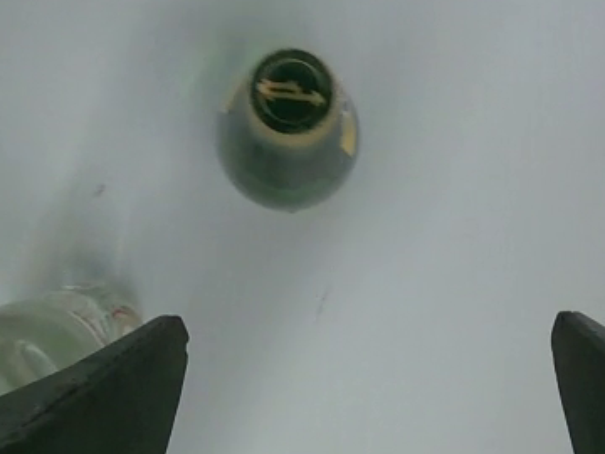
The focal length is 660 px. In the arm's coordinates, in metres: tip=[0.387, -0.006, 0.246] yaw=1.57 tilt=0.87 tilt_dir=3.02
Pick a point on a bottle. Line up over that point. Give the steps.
Bottle: at (289, 125)
Spot straight below the gripper: (316, 274)
Error right in the picture ~ -0.016 m
Error up in the picture ~ 0.053 m
Picture right, in the arm's axes = (cos(yaw), sin(yaw)) = (cos(1.57), sin(1.57)) = (0.001, 1.000)
Picture up, in the arm's axes = (-sin(yaw), cos(yaw)) = (-1.000, 0.001)
Move = error right * picture right + error up * picture up = -0.016 * (0.001, 1.000) + 0.053 * (-1.000, 0.001) = (-0.053, -0.016) m
Target = tip + move = (0.387, -0.006) + (-0.053, -0.016) = (0.334, -0.022) m
Length of the move = sqrt((-0.053)**2 + (-0.016)**2) = 0.055 m
Lined up before the move (within 0.02 m)? 0.055 >= 0.02, so no
